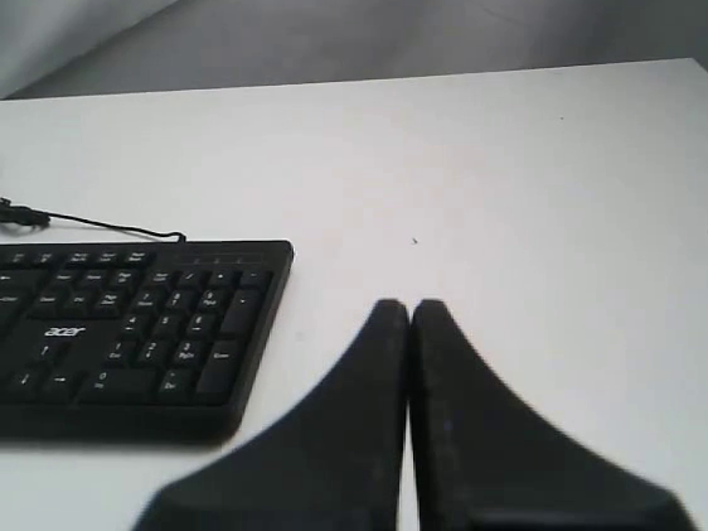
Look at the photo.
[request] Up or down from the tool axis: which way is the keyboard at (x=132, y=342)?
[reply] It's down in the gripper's frame.
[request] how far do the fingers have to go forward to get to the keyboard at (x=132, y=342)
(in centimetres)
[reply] 19.6 cm ahead.
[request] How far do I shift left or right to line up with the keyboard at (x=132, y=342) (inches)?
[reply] About 5.8 in to the left, I think.
